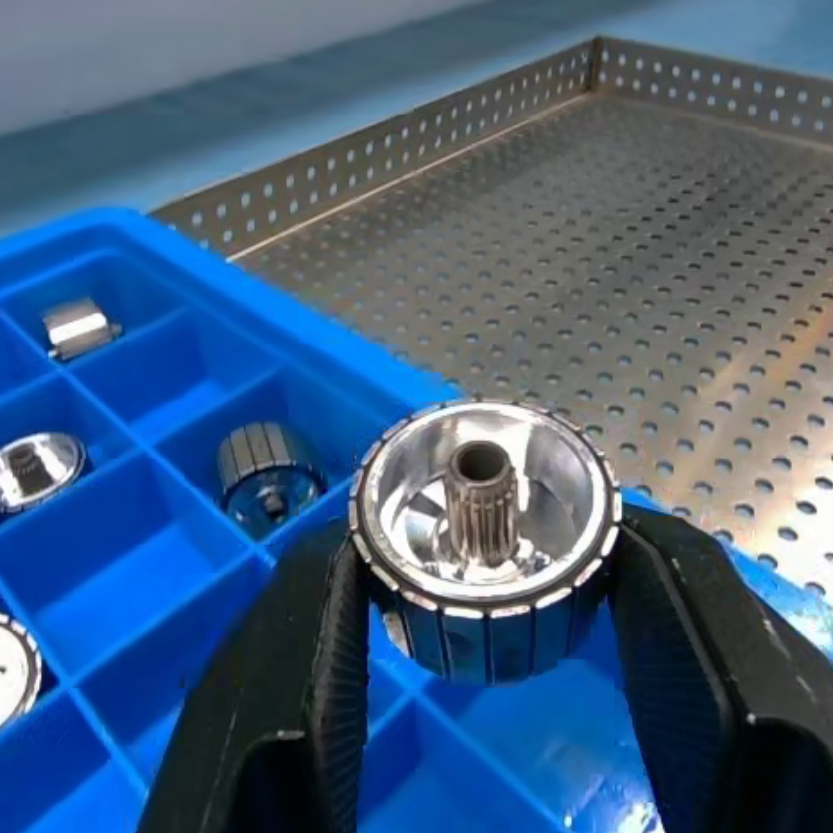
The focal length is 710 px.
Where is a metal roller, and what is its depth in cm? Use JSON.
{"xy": [488, 540], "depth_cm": 8.8}
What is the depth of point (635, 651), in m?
0.082
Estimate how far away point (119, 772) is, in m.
0.182
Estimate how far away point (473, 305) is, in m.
0.347
